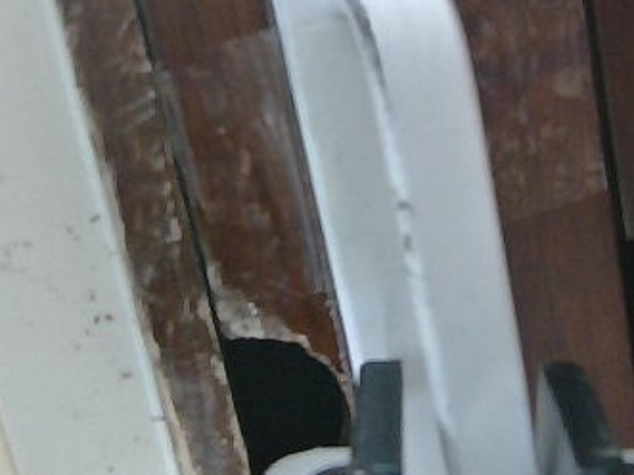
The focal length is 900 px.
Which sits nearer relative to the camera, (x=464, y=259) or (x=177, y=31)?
(x=464, y=259)

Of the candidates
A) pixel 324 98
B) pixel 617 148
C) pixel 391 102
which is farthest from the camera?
pixel 617 148

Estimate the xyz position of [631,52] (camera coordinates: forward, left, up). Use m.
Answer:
(0.168, -0.061, 0.036)

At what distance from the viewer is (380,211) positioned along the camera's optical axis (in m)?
0.152

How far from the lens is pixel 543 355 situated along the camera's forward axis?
17.8cm

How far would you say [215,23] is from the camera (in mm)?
153

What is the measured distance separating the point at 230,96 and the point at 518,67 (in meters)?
0.053

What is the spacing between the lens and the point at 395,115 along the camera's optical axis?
12.6 centimetres

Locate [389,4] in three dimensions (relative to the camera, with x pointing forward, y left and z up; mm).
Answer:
(125, -10, 33)

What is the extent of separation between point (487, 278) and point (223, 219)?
0.051 metres

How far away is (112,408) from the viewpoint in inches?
6.76

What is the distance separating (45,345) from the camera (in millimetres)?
167

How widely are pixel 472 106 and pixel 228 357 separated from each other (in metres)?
0.068

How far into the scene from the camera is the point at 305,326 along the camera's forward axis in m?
0.167

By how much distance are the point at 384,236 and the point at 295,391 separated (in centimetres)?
3.7

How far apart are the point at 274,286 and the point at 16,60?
5.8 centimetres

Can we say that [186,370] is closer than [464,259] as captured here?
No

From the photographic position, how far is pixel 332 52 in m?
0.149

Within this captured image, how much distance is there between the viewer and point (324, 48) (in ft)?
0.489

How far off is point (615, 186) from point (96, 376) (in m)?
0.105

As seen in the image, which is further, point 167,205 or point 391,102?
point 167,205

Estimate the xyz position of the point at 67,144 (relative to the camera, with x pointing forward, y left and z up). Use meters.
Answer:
(0.159, 0.043, 0.016)

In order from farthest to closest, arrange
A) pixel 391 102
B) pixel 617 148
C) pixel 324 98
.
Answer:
pixel 617 148 > pixel 324 98 > pixel 391 102
